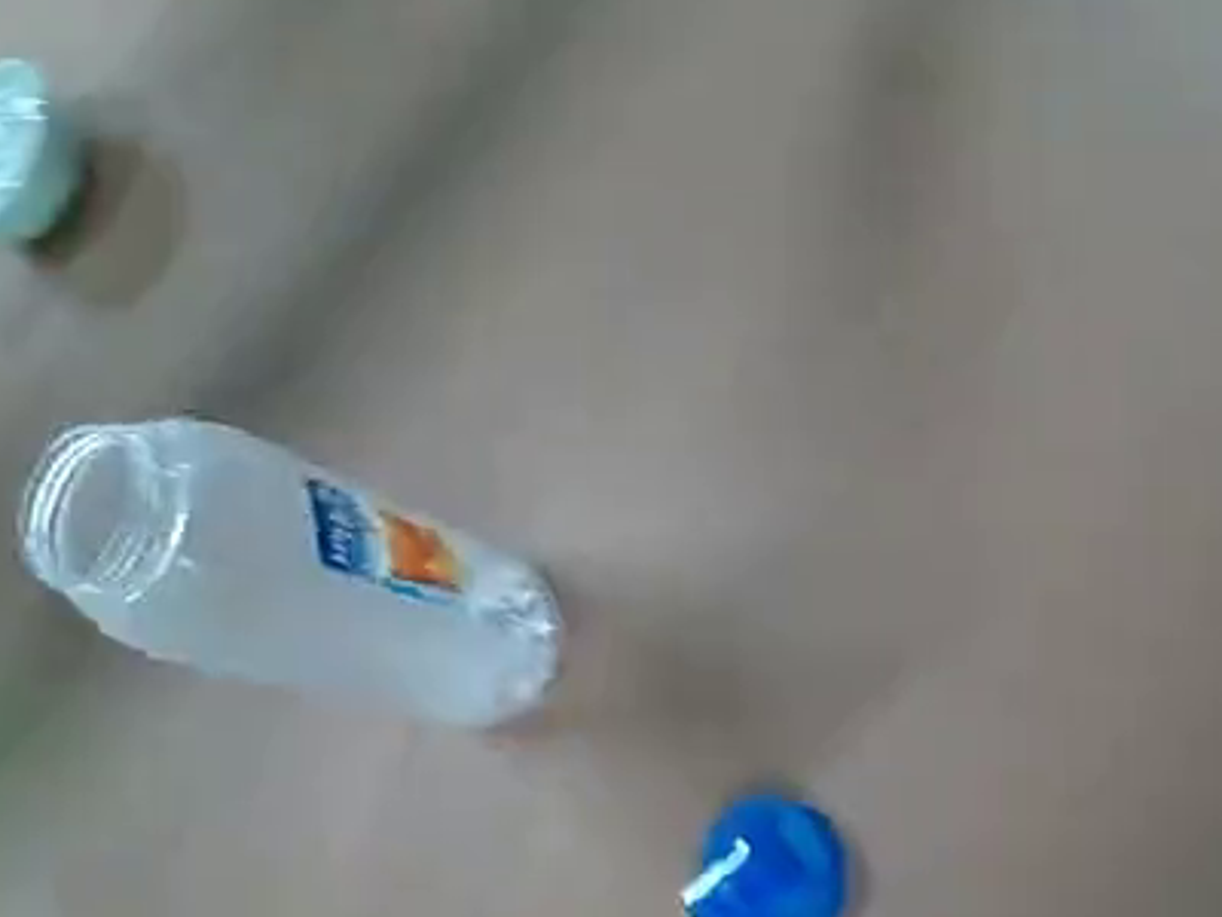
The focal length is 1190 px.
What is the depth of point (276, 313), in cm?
73.2
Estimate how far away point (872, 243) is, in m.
0.55
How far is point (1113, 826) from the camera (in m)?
0.45
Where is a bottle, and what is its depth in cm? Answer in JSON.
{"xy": [212, 551], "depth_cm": 39.9}
